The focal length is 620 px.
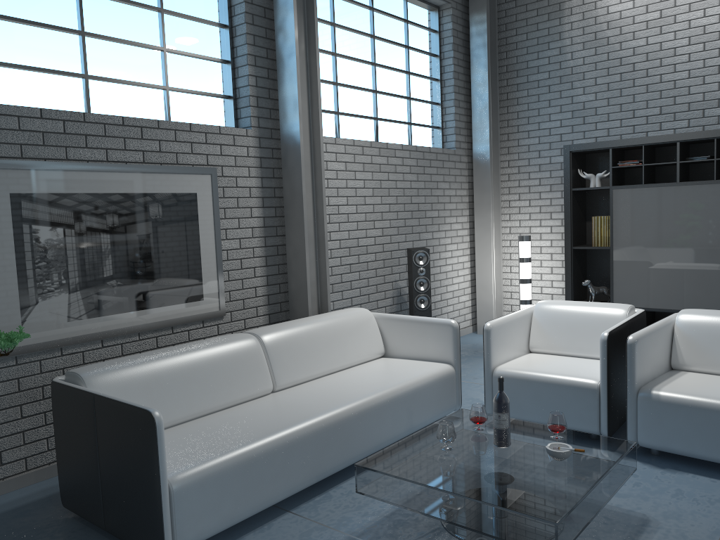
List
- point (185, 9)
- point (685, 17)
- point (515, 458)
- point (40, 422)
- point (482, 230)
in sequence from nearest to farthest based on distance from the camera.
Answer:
1. point (515, 458)
2. point (40, 422)
3. point (185, 9)
4. point (685, 17)
5. point (482, 230)

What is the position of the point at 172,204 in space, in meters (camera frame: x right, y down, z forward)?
(-1.19, -0.42, 3.95)

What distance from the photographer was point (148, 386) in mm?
3004

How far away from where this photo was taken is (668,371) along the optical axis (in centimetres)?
373

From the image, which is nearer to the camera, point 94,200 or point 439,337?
point 94,200

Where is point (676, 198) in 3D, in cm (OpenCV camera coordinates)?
(264, -60, 520)

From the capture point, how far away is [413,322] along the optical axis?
4.22m

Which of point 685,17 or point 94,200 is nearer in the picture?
point 94,200

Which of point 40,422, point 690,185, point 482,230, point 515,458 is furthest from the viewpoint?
point 482,230

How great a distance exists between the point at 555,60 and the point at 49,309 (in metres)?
5.25

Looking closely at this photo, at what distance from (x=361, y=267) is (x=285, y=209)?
1.12m

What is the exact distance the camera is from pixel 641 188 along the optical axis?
537cm

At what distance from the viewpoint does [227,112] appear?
14.8 ft

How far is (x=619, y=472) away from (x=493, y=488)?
612 millimetres

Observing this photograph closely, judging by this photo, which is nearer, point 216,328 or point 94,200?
point 94,200

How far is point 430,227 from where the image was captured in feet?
20.5

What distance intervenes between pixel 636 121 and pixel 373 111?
8.17ft

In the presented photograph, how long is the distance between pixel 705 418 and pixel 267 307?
2874 millimetres

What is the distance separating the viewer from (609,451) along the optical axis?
270 cm

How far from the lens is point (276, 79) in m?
4.62

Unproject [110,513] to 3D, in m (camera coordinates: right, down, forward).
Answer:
(-1.05, 1.03, 2.63)

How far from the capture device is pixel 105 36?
378 centimetres

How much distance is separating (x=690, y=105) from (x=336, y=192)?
3.30 meters
